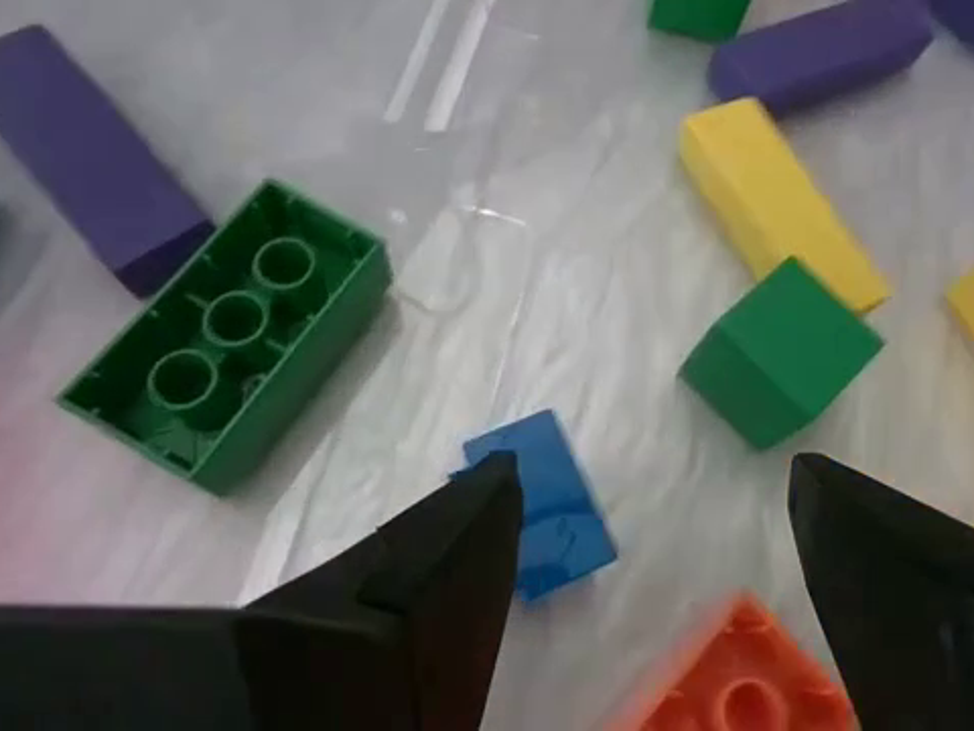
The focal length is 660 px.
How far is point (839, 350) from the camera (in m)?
0.15
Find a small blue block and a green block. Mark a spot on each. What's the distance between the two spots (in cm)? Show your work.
Small blue block: at (544, 498), depth ≈ 12.4 cm
Green block: at (784, 350), depth ≈ 14.7 cm
Offset across the image ≈ 6.0 cm
Depth offset = 14.7 − 12.4 = 2.3 cm
Distance = √(offset across the image² + depth offset²) = √(6.0² + 2.3²) = 6.4 cm
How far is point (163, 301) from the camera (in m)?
0.14
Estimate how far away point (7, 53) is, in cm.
16.2
